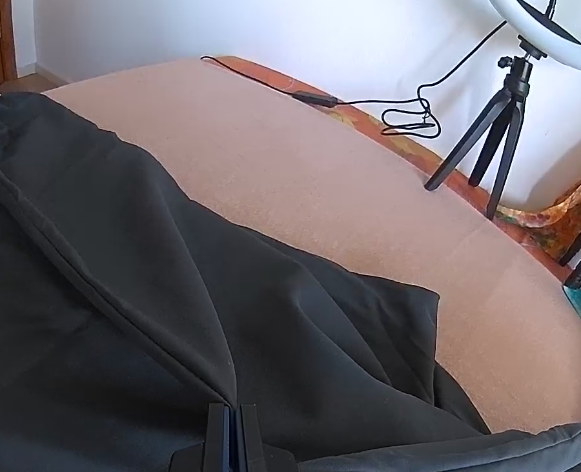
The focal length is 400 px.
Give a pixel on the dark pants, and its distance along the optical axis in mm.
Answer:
[65, 274], 221 mm

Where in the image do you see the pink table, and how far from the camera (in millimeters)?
[284, 164], 405 millimeters

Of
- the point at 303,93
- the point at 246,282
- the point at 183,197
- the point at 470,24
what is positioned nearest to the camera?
the point at 246,282

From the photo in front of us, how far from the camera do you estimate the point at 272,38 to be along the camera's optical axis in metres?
0.644

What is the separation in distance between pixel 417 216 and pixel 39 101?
441mm

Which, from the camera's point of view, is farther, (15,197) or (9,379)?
(15,197)

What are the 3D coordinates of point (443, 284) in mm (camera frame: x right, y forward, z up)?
(136, 335, -38)

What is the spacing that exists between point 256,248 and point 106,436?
156 mm

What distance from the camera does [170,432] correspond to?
0.582 feet

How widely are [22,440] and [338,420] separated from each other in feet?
0.554

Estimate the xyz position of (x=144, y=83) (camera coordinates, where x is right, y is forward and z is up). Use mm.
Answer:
(-191, 505, 220)

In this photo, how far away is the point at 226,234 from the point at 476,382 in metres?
0.219

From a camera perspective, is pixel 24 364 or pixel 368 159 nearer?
pixel 24 364

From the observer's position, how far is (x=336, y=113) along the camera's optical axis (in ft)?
1.799

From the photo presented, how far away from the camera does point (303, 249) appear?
318mm

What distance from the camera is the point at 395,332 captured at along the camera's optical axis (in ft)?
0.826

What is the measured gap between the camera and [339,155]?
45.2cm

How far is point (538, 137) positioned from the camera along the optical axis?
1.435 ft

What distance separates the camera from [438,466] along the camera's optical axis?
0.155 m
